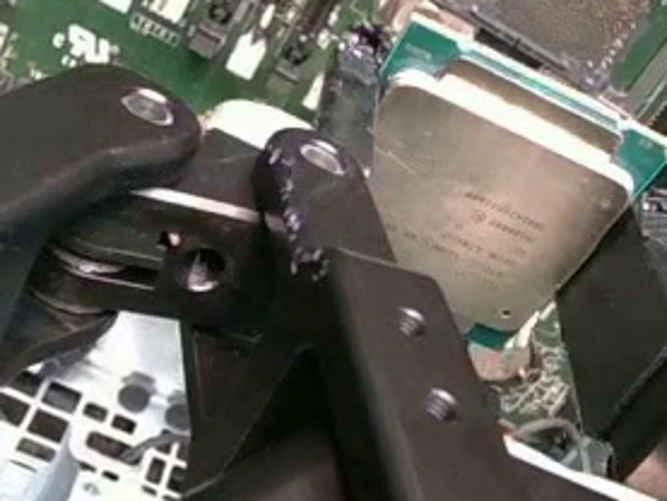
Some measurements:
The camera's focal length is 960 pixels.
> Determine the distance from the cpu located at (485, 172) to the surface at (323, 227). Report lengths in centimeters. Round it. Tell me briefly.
Around 5 cm, point to point.
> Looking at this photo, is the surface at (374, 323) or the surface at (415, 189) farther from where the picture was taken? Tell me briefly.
The farther one is the surface at (415, 189).
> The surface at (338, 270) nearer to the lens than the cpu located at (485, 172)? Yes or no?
yes
